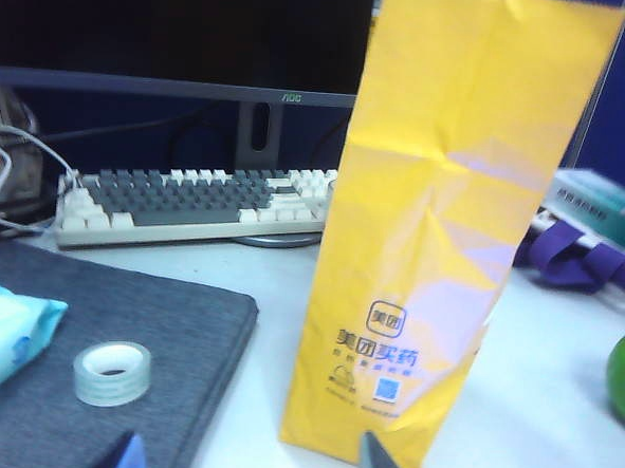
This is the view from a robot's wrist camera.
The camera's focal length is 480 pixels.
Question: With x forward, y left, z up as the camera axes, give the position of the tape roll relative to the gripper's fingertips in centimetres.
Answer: (22.1, 11.1, -4.6)

